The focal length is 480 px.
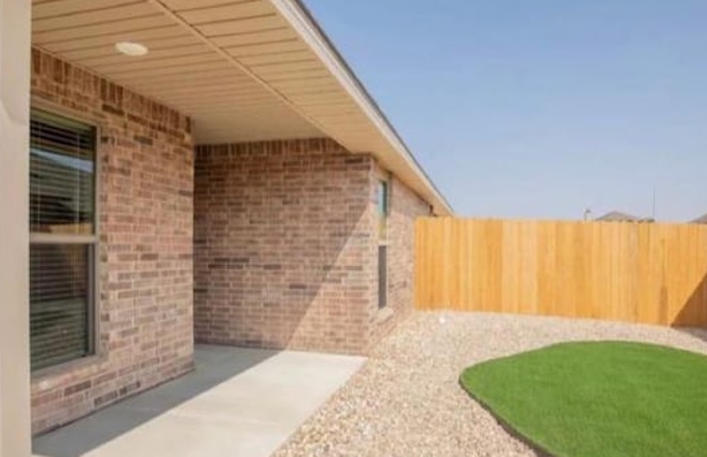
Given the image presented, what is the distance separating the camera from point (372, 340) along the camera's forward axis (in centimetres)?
750

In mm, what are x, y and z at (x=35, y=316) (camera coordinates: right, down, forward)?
(-2592, 723, 3956)

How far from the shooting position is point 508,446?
13.0 feet

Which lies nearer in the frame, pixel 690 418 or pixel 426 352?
pixel 690 418

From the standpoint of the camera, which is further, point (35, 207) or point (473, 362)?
point (473, 362)

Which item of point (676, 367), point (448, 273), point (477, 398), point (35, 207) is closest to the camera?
point (35, 207)

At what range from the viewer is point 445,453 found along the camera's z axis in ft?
12.6

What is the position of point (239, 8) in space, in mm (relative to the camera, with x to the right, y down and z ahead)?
(-671, -1301, 2901)

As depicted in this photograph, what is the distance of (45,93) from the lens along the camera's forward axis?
405 cm

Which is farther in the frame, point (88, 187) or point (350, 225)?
point (350, 225)

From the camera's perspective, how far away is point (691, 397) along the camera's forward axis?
5.22 meters

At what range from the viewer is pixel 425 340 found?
27.2 feet

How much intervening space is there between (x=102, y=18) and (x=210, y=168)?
456 centimetres

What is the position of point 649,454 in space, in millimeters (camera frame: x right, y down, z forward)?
(2367, 1809, 3675)

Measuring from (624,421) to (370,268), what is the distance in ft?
12.9

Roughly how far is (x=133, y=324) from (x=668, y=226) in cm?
1119

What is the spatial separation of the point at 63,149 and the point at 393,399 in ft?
13.3

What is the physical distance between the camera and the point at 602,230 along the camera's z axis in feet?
36.2

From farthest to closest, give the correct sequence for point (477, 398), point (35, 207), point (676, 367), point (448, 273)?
point (448, 273)
point (676, 367)
point (477, 398)
point (35, 207)

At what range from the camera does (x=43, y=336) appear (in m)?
4.06

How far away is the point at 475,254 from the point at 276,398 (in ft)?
25.4

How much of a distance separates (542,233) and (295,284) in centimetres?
678

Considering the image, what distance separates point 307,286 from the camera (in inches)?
289
